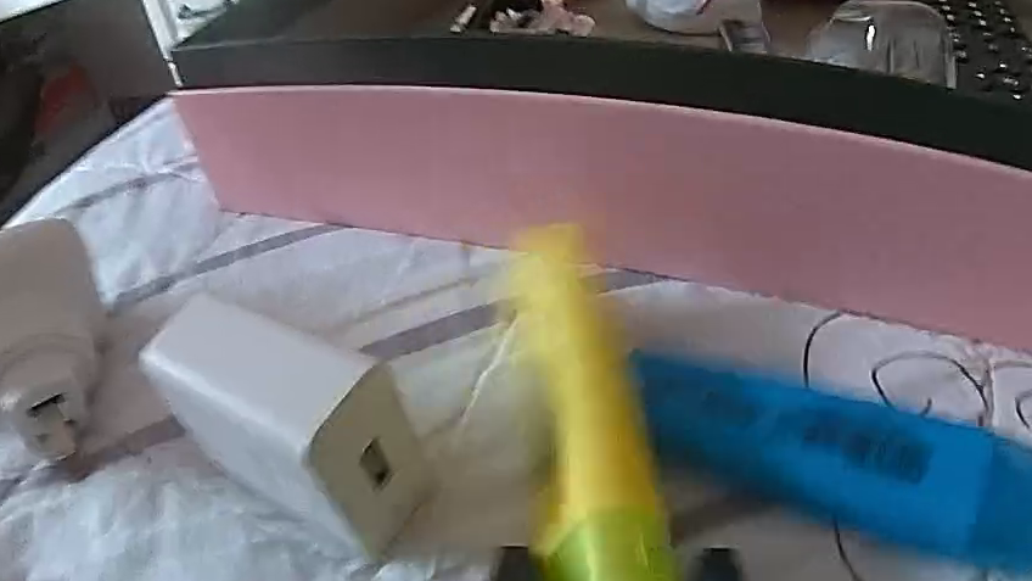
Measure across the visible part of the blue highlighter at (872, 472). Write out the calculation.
Physical size ≈ 2.2 cm
Edge pixels: (857, 534), (890, 405)
Size in pixels = sqrt((890 - 857)^2 + (534 - 405)^2) = 133 px
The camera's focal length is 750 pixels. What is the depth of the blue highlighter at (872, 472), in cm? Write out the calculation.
Distance from the camera = focal length * physical size / size in pixels = 750 * 2.2 / 133 = 12.4 cm
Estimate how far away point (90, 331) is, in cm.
15.8
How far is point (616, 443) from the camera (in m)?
0.12
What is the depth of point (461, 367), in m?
0.16
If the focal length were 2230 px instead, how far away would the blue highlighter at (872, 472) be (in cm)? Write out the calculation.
Distance from the camera = focal length * physical size / size in pixels = 2230 * 2.2 / 133 = 36.9 cm
